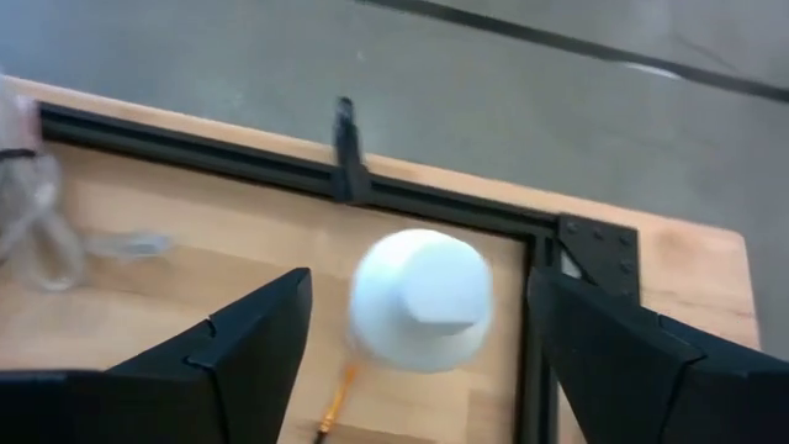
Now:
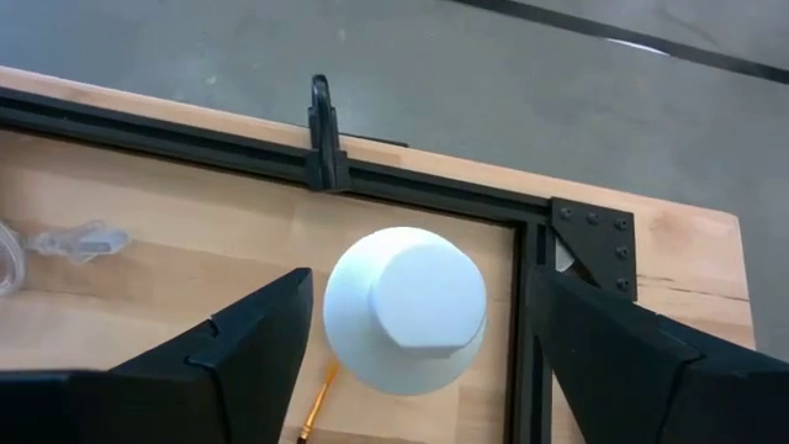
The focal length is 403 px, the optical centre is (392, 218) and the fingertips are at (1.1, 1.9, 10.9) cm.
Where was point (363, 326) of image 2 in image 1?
[388, 308]
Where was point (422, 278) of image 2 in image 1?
[440, 266]
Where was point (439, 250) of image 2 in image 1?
[452, 247]
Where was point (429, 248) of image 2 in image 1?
[444, 245]
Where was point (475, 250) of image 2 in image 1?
[486, 262]
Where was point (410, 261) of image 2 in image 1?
[427, 256]
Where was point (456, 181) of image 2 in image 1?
[469, 196]
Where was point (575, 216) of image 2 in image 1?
[581, 230]
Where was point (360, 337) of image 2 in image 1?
[386, 318]
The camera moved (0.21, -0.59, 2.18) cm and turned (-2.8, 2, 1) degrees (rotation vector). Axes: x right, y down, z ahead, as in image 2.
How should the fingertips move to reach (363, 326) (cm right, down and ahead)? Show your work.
In image 1: (388, 308)
Lens distortion: small
Without the rotation = (388, 308) rotated by (2.8, -2, -1) degrees = (375, 288)
Disparity in y = 288 − 326 = -38 px
Pixels from centre = 288 − 218 = 70 px
Depth = (focal length × move down − pixels from centre × move ahead) ÷ disparity = (403 × (-0.59) − 70 × 2.18) ÷ (-38) = (-237.77 − 152.6) ÷ (-38) = -390.37 ÷ (-38) = 10.3 cm
Right of the camera = (x − centre x) × depth ÷ focal length = (363 − 392) × 10.3 ÷ 403 = -0.7 cm
Down from the camera = (y − centre y) × depth ÷ focal length = (326 − 218) × 10.3 ÷ 403 = 2.8 cm
Offset = (right, down, depth) − fingertips = (-0.7, 2.8, 10.3) − (1.1, 1.9, 10.9) = (-1.8, 0.9, -0.6) cm
Between the fingers? yes
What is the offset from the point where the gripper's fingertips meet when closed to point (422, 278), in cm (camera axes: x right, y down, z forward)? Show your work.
In image 1: (440, 266)
Lens distortion: small
Without the rotation = (440, 266) rotated by (2.8, -2, -1) degrees = (426, 245)
Disparity in y = 245 − 278 = -33 px
Pixels from centre = 245 − 218 = 27 px
Depth = (focal length × move down − pixels from centre × move ahead) ÷ disparity = (403 × (-0.59) − 27 × 2.18) ÷ (-33) = (-237.77 − 58.86) ÷ (-33) = -296.63 ÷ (-33) = 9.0 cm
Right of the camera = (x − centre x) × depth ÷ focal length = (422 − 392) × 9.0 ÷ 403 = 0.7 cm
Down from the camera = (y − centre y) × depth ÷ focal length = (278 − 218) × 9.0 ÷ 403 = 1.3 cm
Offset = (right, down, depth) − fingertips = (0.7, 1.3, 9.0) − (1.1, 1.9, 10.9) = (-0.4, -0.6, -1.9) cm
Between the fingers? maybe
